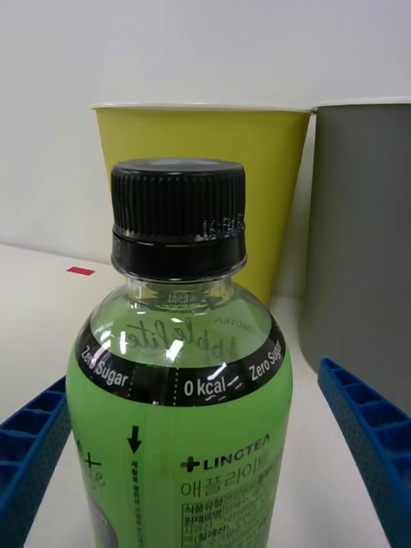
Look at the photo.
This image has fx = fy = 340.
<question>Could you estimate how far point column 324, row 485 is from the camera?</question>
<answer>It's 22.0 cm away.</answer>
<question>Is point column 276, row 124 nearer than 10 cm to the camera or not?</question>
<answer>No.</answer>
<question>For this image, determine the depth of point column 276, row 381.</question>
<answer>7.8 cm or so.</answer>
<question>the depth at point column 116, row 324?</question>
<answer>Somewhere near 8.0 cm.</answer>
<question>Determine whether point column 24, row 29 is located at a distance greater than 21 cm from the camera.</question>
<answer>Yes.</answer>
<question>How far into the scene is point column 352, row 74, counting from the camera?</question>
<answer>It's about 34.8 cm away.</answer>
